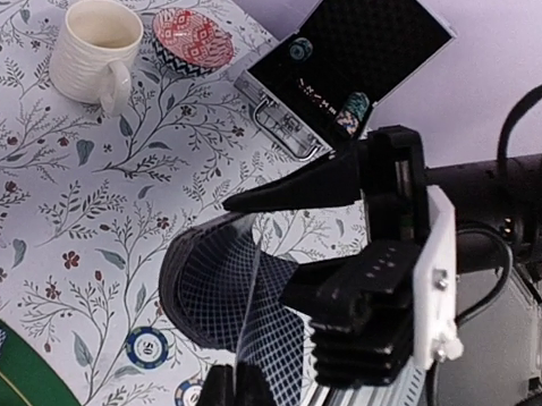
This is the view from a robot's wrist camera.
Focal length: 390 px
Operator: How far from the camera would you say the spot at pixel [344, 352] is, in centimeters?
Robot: 9.8 cm
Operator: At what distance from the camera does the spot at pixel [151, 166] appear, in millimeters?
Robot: 408 mm
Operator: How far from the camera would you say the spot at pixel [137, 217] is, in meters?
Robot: 0.372 m
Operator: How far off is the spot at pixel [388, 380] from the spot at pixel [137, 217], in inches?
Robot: 12.8 in
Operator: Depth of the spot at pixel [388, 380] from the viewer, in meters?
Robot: 0.094 m
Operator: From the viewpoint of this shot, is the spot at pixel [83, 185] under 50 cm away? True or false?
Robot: True
